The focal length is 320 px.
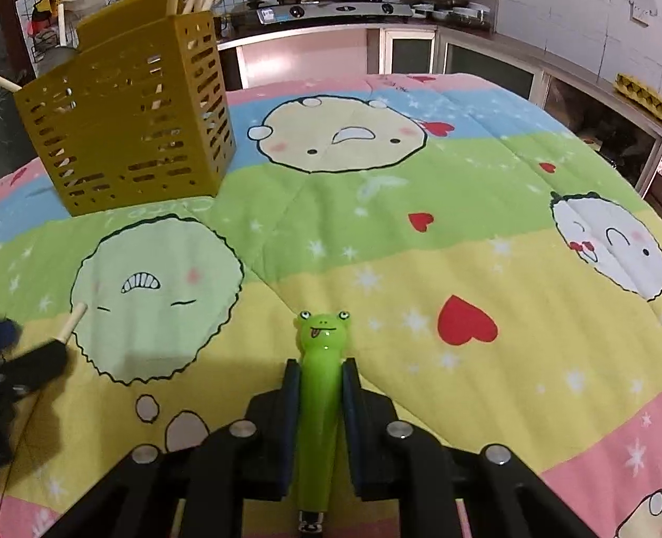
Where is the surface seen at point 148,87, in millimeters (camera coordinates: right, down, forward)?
(-109, -113, 152)

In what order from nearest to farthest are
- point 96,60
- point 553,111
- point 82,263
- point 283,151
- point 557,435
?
point 557,435, point 96,60, point 82,263, point 283,151, point 553,111

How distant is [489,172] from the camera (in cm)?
20.3

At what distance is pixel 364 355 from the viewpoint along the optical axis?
12.7cm

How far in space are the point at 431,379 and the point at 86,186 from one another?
271 mm

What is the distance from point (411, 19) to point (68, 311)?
5.549 feet

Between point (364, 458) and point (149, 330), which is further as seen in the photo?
point (149, 330)

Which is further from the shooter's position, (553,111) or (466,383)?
(553,111)

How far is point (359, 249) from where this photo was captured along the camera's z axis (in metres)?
0.164

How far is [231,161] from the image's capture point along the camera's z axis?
0.240m

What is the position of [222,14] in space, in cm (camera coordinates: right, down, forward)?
(-46.5, -114.6, 105.9)

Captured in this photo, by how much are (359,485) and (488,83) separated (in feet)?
1.452

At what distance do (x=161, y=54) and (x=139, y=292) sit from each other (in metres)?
0.139

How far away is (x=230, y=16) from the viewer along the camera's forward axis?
1.043 metres

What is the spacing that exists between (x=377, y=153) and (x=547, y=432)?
7.89 inches

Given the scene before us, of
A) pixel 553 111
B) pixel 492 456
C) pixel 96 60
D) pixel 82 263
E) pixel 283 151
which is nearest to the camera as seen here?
pixel 492 456

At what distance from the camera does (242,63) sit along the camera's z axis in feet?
2.931

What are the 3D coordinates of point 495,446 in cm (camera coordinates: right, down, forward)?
(4.1, 4.3, 6.4)

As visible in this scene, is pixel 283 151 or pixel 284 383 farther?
pixel 283 151

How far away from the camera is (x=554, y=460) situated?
8.7 cm

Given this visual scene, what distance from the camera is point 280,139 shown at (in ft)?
0.829

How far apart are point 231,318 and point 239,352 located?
19 millimetres

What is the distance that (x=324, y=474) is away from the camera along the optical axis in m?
0.094
